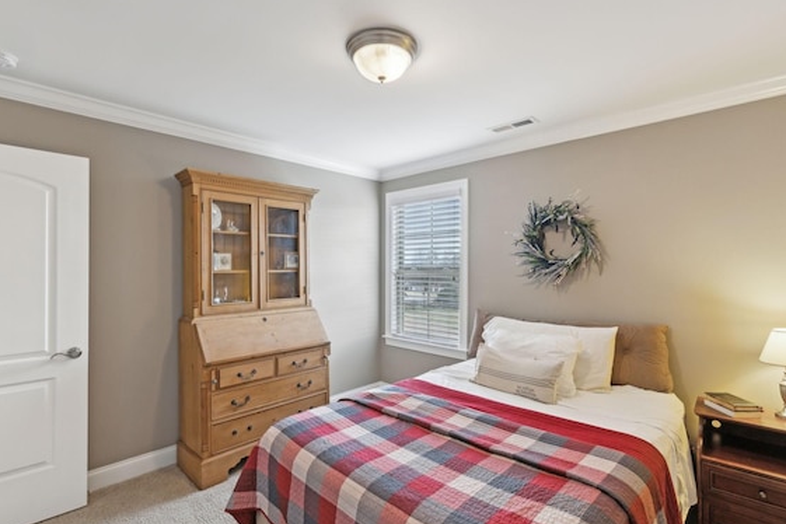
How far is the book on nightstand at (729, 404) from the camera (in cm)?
210.4
